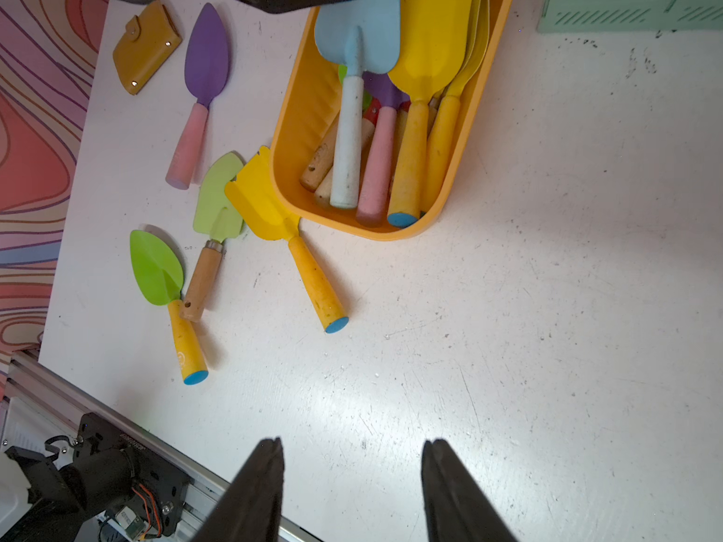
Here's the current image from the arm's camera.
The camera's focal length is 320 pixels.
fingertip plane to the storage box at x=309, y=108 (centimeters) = 29
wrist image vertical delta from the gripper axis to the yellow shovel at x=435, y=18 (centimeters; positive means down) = -15
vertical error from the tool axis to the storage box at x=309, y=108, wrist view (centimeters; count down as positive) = -9
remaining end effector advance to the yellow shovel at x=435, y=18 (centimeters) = 28
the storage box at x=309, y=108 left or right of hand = left
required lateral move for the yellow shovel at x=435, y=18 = right
